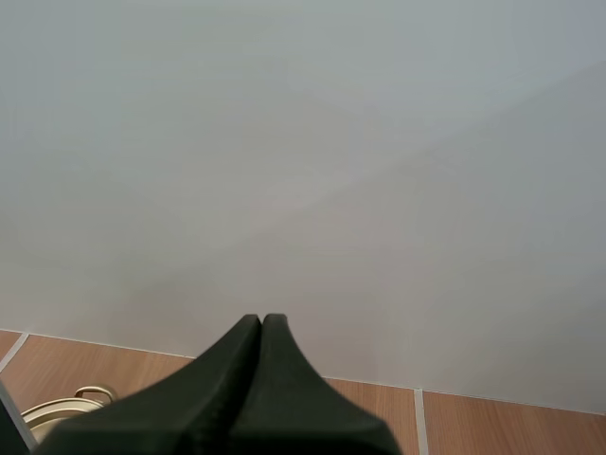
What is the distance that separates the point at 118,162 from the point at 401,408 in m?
0.47

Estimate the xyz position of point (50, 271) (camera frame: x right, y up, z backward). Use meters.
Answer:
(-0.327, -0.052, -0.466)

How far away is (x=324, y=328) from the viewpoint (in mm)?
465

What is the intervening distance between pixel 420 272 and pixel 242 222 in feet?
0.63

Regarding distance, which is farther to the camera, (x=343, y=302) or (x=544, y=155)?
(x=343, y=302)

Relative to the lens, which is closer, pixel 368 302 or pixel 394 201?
pixel 394 201

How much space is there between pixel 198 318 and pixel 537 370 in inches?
17.44

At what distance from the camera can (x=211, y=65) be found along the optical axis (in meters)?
0.28

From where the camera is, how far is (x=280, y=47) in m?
0.27

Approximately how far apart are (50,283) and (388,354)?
18.08 inches

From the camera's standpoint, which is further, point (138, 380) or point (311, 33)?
point (138, 380)

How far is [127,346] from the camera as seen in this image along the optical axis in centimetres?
56.9

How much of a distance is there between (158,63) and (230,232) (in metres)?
0.17

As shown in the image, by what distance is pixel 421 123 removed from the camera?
0.949 ft

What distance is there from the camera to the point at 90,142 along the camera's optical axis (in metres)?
0.34

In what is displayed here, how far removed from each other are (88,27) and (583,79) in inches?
14.35

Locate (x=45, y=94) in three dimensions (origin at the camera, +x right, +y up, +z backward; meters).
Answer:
(-0.222, 0.117, -0.311)

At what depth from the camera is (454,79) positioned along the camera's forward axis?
10.51 inches

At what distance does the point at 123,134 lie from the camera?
0.33 meters

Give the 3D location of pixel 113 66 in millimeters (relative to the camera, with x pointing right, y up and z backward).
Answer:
(-153, 131, -290)

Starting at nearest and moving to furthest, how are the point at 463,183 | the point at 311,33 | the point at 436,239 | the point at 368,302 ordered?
the point at 311,33
the point at 463,183
the point at 436,239
the point at 368,302

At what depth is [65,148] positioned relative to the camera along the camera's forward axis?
1.124 ft

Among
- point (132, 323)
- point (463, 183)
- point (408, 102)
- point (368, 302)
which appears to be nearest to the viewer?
point (408, 102)
